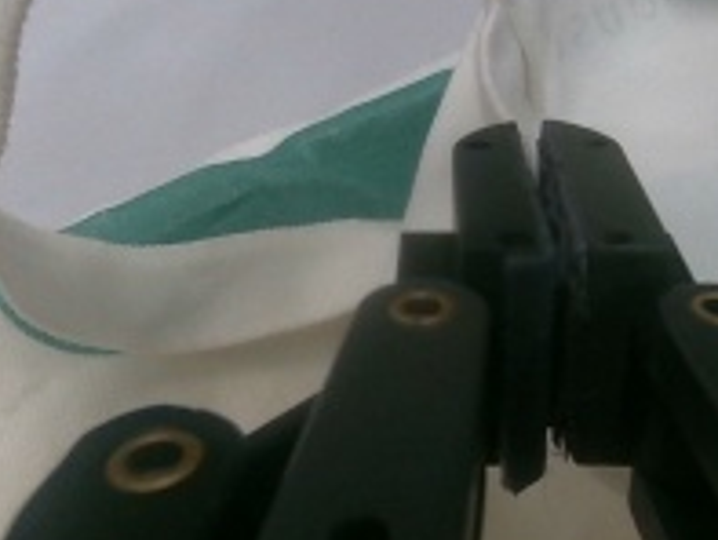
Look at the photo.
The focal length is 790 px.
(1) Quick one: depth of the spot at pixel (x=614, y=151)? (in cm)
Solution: 10.5 centimetres
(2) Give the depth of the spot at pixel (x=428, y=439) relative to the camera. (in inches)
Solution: 2.5 inches
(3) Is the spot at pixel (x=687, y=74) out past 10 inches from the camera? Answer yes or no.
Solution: No
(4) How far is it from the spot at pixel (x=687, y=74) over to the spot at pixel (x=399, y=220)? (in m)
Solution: 0.075 metres
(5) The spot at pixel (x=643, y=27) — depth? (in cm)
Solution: 17.4 centimetres
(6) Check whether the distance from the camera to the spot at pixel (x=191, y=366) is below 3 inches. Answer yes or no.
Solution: No
